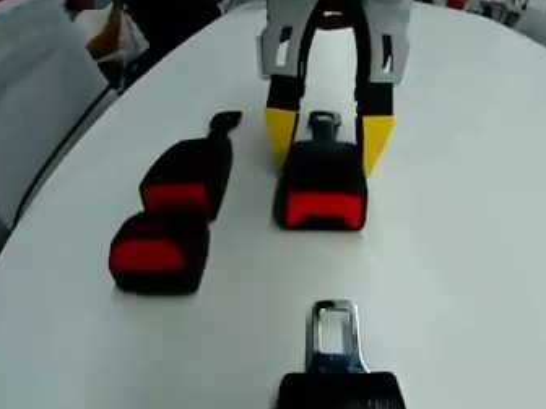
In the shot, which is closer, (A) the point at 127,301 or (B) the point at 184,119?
(A) the point at 127,301

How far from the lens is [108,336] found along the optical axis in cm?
16.4

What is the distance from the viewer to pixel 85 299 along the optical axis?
184 millimetres

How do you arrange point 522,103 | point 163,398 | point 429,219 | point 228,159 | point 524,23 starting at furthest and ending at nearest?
point 524,23, point 522,103, point 228,159, point 429,219, point 163,398

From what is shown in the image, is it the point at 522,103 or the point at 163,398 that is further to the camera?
the point at 522,103

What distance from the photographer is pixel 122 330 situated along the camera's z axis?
0.17 metres

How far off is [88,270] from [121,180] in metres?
0.10

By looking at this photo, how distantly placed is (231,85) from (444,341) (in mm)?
373

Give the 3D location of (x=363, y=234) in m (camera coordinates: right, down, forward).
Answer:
(0.055, 0.018, 0.204)

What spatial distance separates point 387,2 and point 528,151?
0.727ft

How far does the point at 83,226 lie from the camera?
236 mm

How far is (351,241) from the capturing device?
201 mm

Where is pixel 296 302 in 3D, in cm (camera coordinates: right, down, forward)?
(1.2, 5.0, 17.2)

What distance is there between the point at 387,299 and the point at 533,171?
22.1cm

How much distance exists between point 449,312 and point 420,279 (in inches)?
1.00

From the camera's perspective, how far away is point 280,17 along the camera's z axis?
7.95 inches

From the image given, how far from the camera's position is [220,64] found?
496 millimetres

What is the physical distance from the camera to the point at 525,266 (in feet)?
0.57

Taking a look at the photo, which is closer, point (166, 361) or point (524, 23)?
point (166, 361)

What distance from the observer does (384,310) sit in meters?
0.16

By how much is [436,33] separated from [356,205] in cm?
75.9

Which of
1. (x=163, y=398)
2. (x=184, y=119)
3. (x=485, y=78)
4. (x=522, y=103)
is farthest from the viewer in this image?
(x=485, y=78)

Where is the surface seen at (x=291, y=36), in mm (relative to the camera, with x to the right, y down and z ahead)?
(8, -111, 208)
